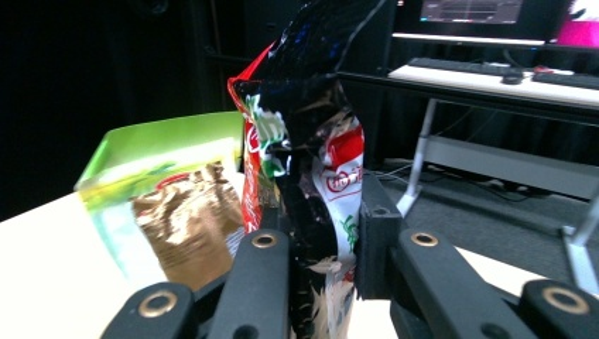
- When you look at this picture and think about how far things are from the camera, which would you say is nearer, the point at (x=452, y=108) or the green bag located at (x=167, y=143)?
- The green bag located at (x=167, y=143)
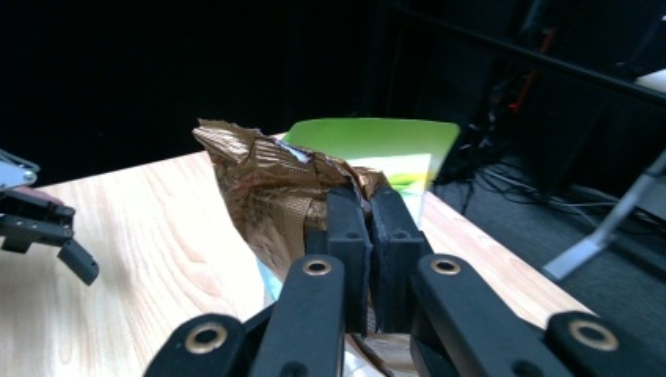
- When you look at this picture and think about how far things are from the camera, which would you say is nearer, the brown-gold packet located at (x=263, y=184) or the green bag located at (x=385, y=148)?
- The brown-gold packet
